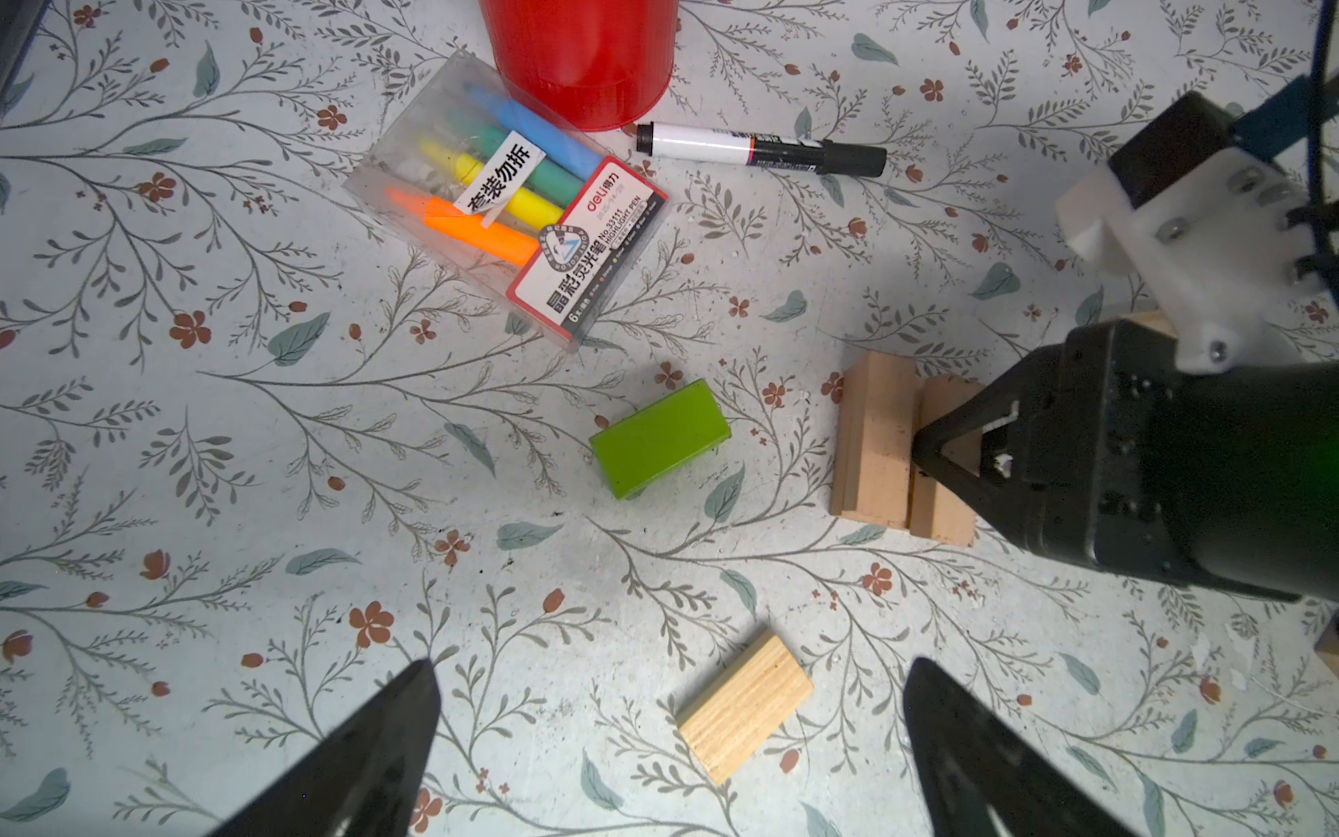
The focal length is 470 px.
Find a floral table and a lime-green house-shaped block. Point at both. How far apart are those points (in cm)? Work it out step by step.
Floral table: at (217, 508), depth ~ 22.0 cm
Lime-green house-shaped block: at (657, 438), depth ~ 21.7 cm
Offset in the image plane ~ 20.9 cm
Depth offset = 22.0 - 21.7 = 0.3 cm
Total distance = sqrt(offset in the image plane**2 + depth offset**2) = sqrt(20.9**2 + 0.3**2) = 20.9 cm
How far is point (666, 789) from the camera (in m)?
0.219
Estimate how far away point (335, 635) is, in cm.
21.6
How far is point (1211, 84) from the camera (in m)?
0.325
